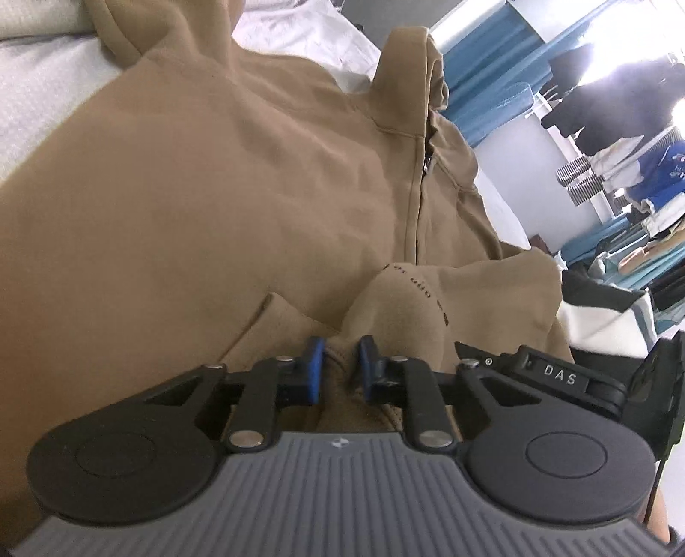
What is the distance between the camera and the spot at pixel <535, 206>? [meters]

about 2.22m

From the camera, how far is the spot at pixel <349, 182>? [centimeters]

about 34cm

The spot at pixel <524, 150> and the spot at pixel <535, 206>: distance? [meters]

about 0.48m

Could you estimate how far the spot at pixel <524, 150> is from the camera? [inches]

about 80in

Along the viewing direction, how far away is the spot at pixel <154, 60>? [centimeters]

about 18cm

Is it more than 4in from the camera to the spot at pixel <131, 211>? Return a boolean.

true

